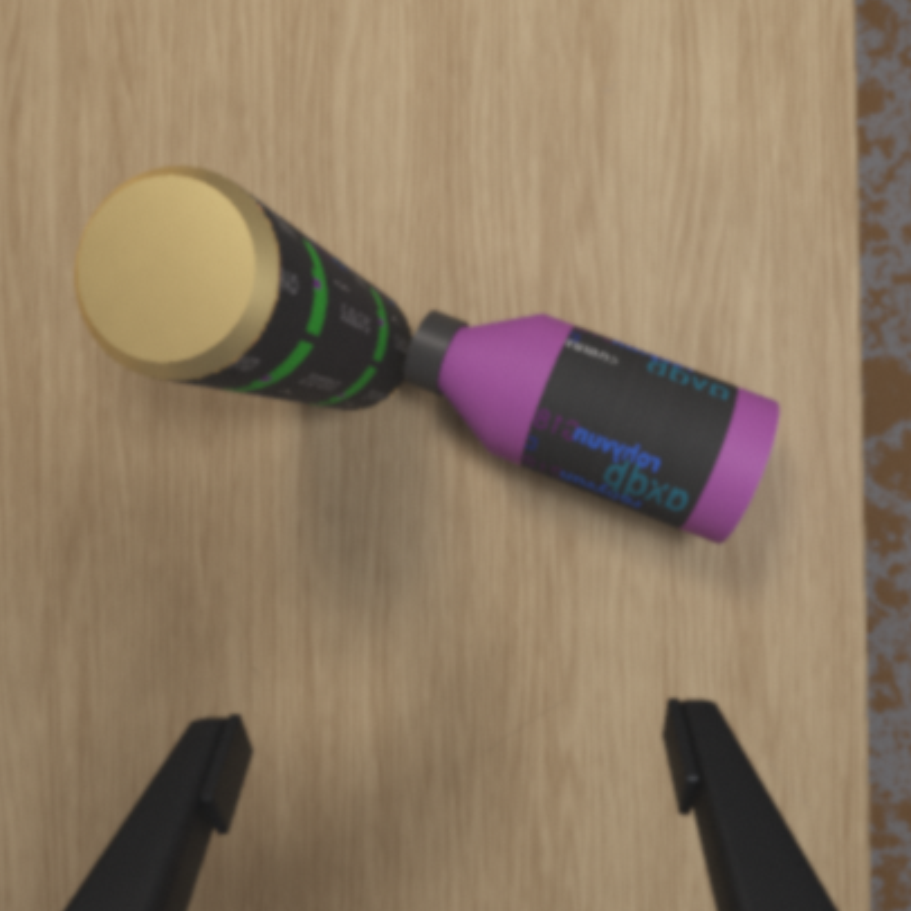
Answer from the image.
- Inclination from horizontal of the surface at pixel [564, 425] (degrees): 18°
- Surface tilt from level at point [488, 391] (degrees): 34°
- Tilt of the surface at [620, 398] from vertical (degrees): 76°
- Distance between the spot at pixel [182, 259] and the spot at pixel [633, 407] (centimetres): 13.9 cm
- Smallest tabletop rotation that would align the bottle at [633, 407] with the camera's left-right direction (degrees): 22°
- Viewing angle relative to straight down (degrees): 12°
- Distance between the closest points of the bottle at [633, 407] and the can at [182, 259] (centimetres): 0.8 cm
